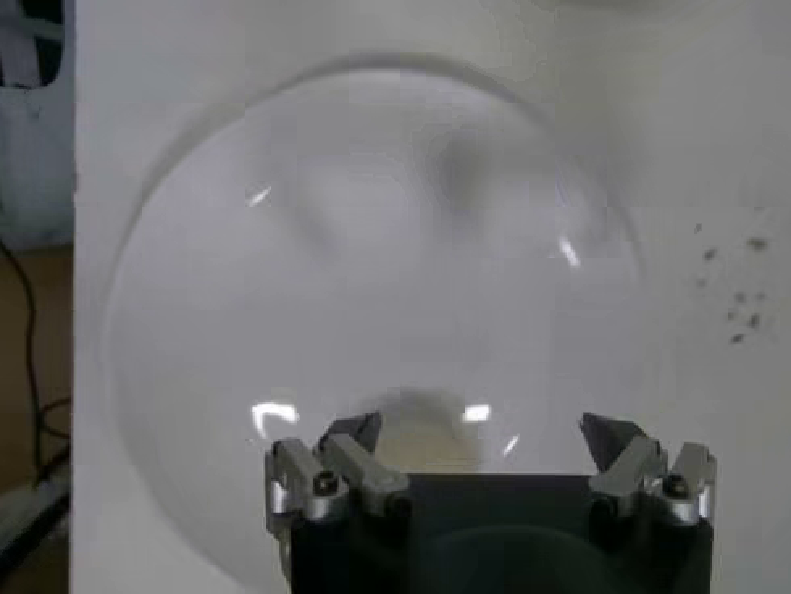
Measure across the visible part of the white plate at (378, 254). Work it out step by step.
Real size ≈ 31.5 cm
Edges: (115, 402), (616, 211)
Apparent size = √((616 - 115)² + (402 - 211)²) = 536 px
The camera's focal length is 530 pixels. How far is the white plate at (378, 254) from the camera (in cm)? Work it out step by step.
Distance = focal length · real size / apparent size = 530 · 31.5 / 536 = 31.1 cm
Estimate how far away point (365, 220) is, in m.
0.328
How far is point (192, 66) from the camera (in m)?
0.312
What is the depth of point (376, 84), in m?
0.308
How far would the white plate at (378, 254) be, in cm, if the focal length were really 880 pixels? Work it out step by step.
Distance = focal length · real size / apparent size = 880 · 31.5 / 536 = 51.7 cm
